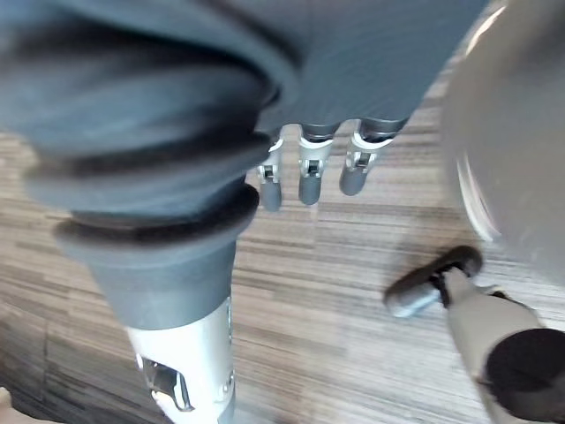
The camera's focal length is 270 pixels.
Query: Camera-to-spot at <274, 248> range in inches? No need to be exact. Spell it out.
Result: twenty-four inches
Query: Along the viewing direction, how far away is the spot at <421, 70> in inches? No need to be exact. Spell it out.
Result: three inches
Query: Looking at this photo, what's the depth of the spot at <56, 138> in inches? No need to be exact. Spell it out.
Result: two inches
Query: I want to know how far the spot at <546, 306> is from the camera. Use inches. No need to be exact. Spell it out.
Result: eighteen inches
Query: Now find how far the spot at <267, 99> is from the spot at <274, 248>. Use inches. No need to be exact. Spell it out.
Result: twenty-two inches
